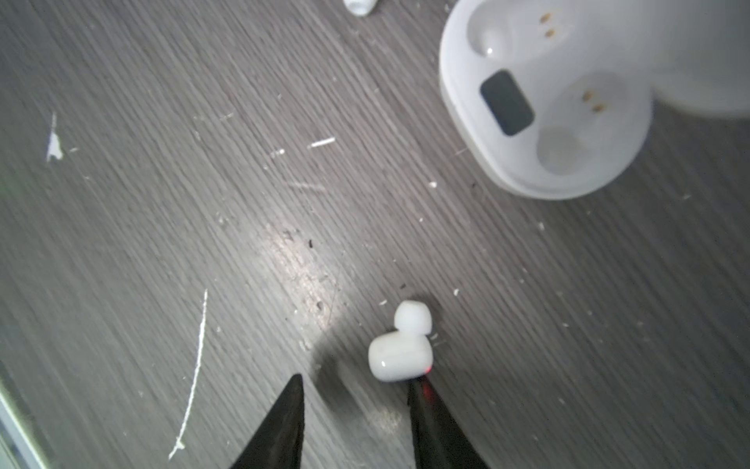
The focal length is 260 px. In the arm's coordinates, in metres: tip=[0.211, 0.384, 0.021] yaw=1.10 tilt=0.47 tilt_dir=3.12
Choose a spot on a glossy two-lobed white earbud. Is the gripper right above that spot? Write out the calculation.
Glossy two-lobed white earbud: at (399, 354)
Where the gripper would land: (359, 376)
Offset right in the picture: about 0.016 m
Offset up in the picture: about 0.013 m
Picture right, in the arm's axes = (cos(yaw), sin(yaw)) = (cos(1.10), sin(1.10)) = (0.454, 0.891)
Picture up, in the arm's axes = (-sin(yaw), cos(yaw)) = (-0.891, 0.454)
Move = offset right * picture right + offset up * picture up = 0.016 * (0.454, 0.891) + 0.013 * (-0.891, 0.454) = (-0.004, 0.020) m
New position = tip + move = (0.211, 0.384) + (-0.004, 0.020) = (0.207, 0.404) m
Distance to move = sqrt((-0.004)^2 + 0.020^2) = 0.02040 m
Lined up (within 0.02 m)? 0.02040 >= 0.02, so no
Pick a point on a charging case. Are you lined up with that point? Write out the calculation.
Charging case: at (553, 70)
Where the gripper would land: (359, 376)
Offset right in the picture: about 0.055 m
Offset up in the picture: about 0.090 m
Picture right, in the arm's axes = (cos(yaw), sin(yaw)) = (cos(1.10), sin(1.10)) = (0.454, 0.891)
Picture up, in the arm's axes = (-sin(yaw), cos(yaw)) = (-0.891, 0.454)
Move = offset right * picture right + offset up * picture up = 0.055 * (0.454, 0.891) + 0.090 * (-0.891, 0.454) = (-0.055, 0.090) m
New position = tip + move = (0.211, 0.384) + (-0.055, 0.090) = (0.156, 0.474) m
Distance to move = sqrt((-0.055)^2 + 0.090^2) = 0.105 m
Lined up (within 0.02 m)? 0.105 >= 0.02, so no
